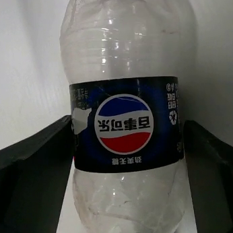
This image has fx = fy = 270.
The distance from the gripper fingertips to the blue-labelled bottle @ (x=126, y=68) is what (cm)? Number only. 4.2
